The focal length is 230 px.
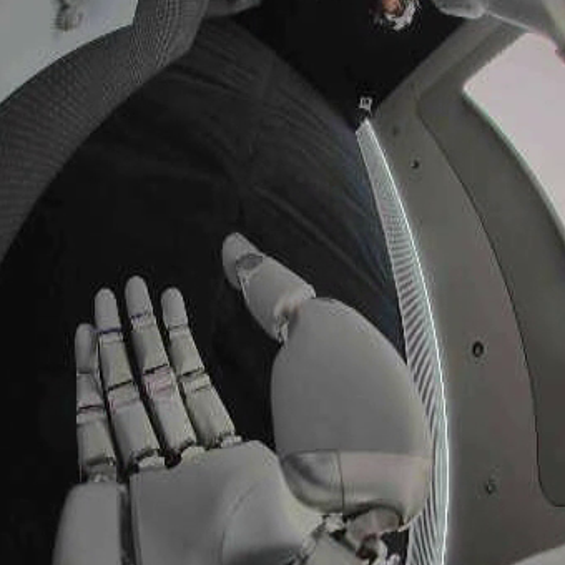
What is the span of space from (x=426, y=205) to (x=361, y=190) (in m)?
0.592

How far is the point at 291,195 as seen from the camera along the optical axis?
3.754ft

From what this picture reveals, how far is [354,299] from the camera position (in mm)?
1249

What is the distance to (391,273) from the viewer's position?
5.967 ft

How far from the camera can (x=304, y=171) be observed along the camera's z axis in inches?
52.78

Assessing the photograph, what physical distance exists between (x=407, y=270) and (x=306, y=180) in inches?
39.97

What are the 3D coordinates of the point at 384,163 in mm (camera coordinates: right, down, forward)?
(1164, -1069, 2302)

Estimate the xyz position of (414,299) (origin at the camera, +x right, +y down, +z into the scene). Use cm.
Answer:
(99.8, 8.2, 154.8)

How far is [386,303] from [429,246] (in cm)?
53.5

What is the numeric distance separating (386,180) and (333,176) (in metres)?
0.958

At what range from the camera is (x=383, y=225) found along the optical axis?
2084mm

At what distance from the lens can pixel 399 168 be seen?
6.852ft

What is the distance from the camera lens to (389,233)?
197.4cm

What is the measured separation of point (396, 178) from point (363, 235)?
91.7cm

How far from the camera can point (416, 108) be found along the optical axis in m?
1.976

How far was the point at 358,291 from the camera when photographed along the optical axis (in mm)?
1316

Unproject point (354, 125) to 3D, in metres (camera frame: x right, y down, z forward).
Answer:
(1.062, -1.770, 2.862)
